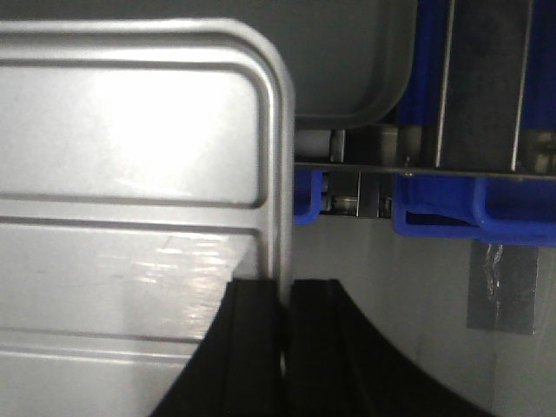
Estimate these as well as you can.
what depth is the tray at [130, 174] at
The tray at [130, 174] sits about 0.127 metres away.

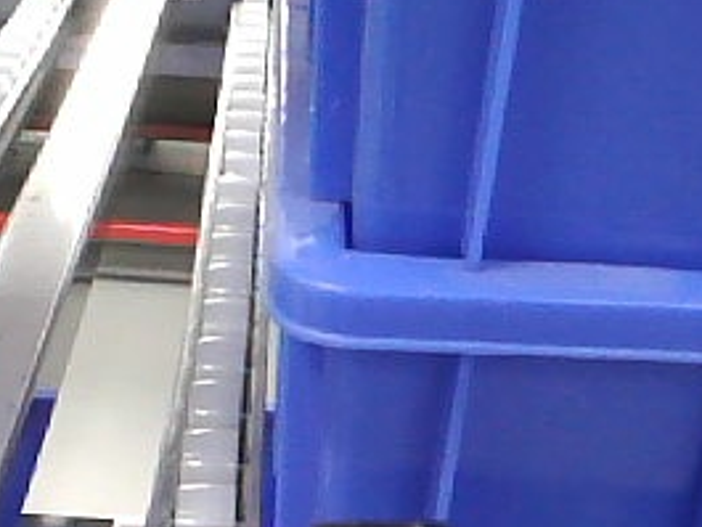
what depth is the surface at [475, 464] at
The surface at [475, 464] sits about 0.300 metres away.

